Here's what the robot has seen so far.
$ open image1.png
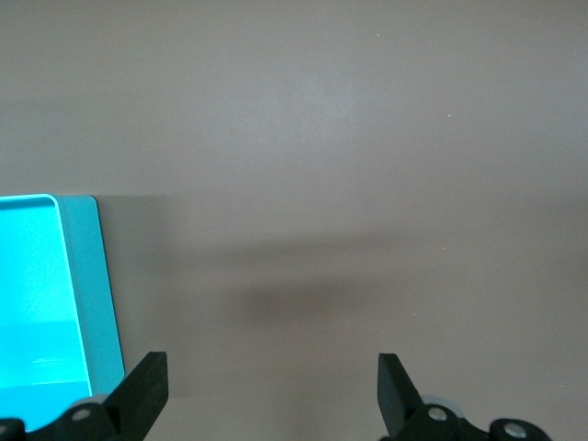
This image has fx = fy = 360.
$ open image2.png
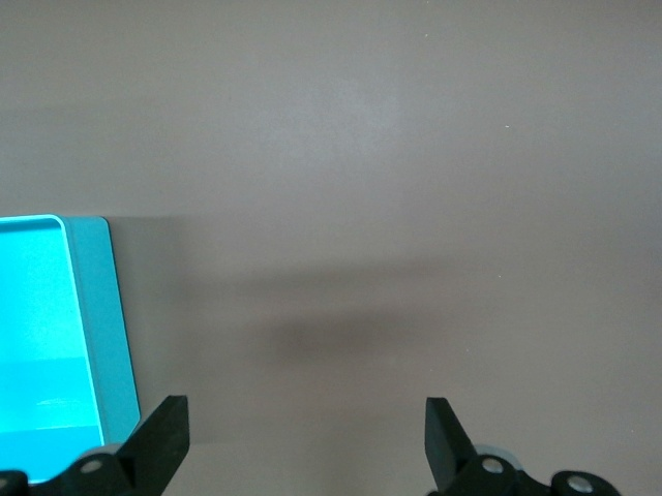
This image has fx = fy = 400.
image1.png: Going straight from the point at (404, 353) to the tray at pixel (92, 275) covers 491 millimeters.
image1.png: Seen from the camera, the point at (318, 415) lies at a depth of 594 millimeters.
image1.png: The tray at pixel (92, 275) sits 502 millimeters from the camera.
